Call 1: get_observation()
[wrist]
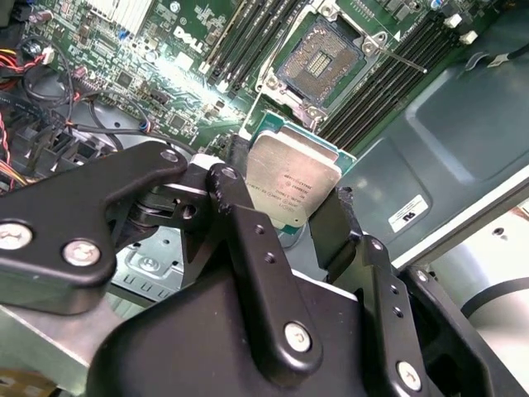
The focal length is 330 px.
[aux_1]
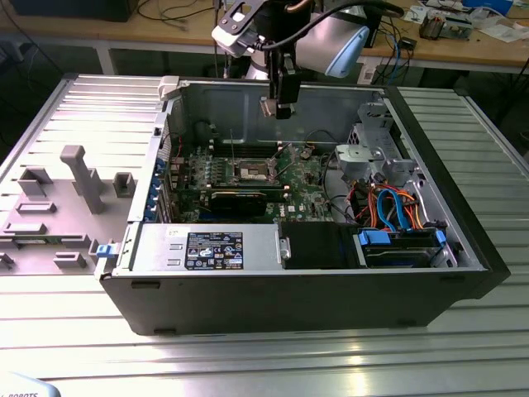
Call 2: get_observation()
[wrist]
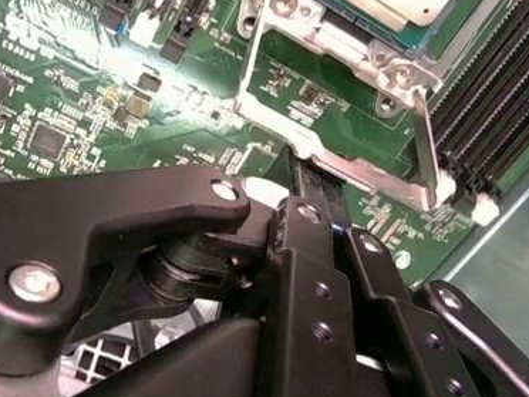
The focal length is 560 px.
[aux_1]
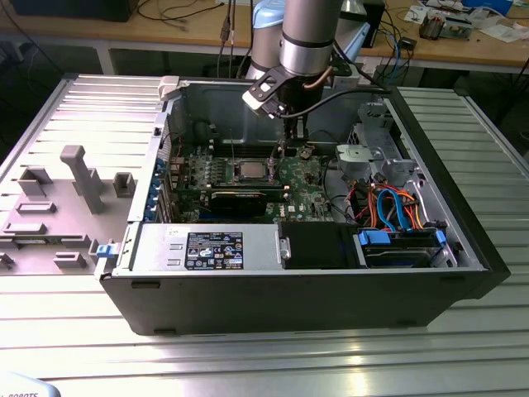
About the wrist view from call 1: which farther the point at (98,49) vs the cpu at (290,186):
the point at (98,49)
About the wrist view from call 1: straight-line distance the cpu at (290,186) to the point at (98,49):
23.5 cm
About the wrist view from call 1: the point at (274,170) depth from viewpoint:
14.4 cm
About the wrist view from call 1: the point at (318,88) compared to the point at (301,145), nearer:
the point at (301,145)
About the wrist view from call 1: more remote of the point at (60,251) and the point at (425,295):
the point at (425,295)
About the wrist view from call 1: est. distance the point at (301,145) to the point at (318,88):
17.1 cm
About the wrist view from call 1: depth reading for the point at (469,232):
19.3 cm
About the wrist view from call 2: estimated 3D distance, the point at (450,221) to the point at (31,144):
16.5 cm
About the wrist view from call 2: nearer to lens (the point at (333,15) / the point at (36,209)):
the point at (36,209)
